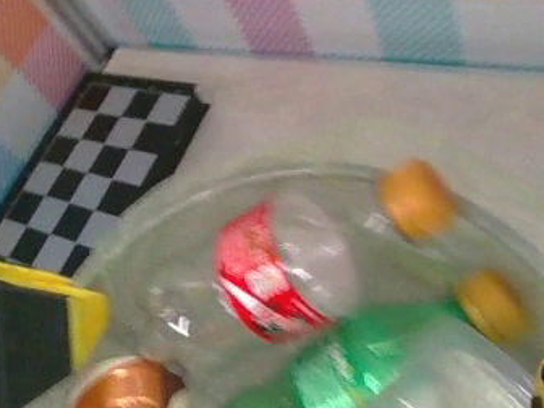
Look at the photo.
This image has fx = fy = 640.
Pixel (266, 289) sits twenty-seven centimetres from the camera.
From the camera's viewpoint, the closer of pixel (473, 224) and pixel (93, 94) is pixel (473, 224).
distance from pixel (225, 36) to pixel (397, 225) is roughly fifty-eight centimetres
